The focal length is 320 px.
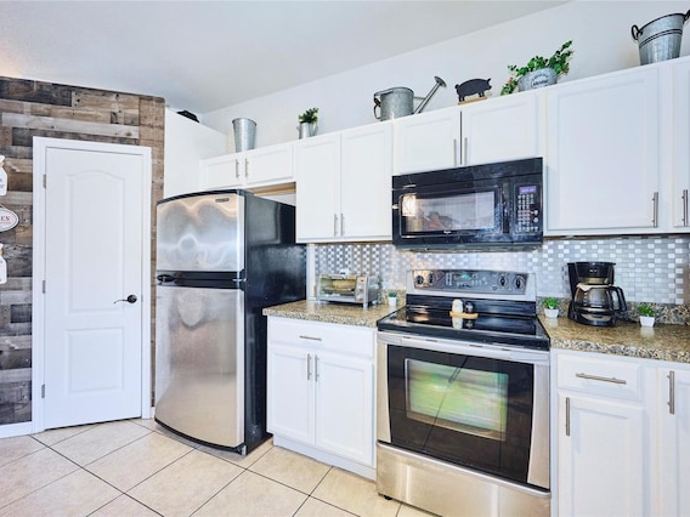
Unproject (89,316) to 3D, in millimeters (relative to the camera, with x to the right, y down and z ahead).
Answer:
(-2038, 460, 2494)

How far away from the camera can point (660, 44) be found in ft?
5.16

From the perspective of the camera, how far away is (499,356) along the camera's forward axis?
1.48 metres

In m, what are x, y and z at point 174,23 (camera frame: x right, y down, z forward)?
(-1.12, -1.54, 2.07)

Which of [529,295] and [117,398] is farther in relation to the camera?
[117,398]

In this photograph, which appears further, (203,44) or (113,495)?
(203,44)

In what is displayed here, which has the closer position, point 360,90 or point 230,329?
point 230,329

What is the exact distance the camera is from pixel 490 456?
1507 mm

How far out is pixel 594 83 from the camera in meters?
1.63

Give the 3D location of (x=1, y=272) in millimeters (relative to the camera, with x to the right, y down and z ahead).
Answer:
(-2554, 105, 2310)

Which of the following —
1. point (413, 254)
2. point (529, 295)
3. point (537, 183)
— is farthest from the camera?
point (413, 254)

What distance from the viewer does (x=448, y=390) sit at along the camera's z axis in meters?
1.60

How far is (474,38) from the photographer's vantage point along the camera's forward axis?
2256 mm

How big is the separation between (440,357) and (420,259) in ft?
2.84

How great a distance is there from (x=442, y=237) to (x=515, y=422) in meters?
0.97

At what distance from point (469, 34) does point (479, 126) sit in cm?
91

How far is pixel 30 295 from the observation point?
237 centimetres

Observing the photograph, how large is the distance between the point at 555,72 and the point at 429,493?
2.34 m

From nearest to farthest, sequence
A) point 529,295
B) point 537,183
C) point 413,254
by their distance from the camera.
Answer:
point 537,183, point 529,295, point 413,254

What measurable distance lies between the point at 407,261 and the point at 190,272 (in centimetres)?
155

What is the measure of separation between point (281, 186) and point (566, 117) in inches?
75.4

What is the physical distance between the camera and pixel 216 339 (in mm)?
2101

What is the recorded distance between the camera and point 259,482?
6.08 ft
